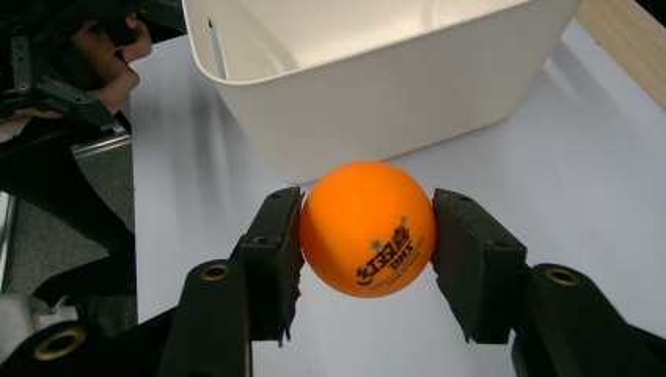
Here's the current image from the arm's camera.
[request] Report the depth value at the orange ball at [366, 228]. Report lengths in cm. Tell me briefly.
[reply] Looks like 8.4 centimeters.
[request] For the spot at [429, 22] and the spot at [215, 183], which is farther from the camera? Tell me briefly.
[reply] The spot at [429, 22], it's more distant.
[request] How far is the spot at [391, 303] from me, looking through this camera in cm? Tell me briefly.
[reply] About 27.0 centimeters.
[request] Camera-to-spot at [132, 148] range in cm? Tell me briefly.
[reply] Estimated at 37.6 centimeters.
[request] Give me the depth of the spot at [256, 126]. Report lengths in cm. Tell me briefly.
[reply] Roughly 23.1 centimeters.
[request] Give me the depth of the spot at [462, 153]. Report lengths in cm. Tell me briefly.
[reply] The spot at [462, 153] sits about 32.0 centimeters away.
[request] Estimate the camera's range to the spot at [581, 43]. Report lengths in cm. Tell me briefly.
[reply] I'd say 35.9 centimeters.
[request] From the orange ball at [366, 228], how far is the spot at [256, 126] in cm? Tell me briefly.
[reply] approx 16.7 centimeters
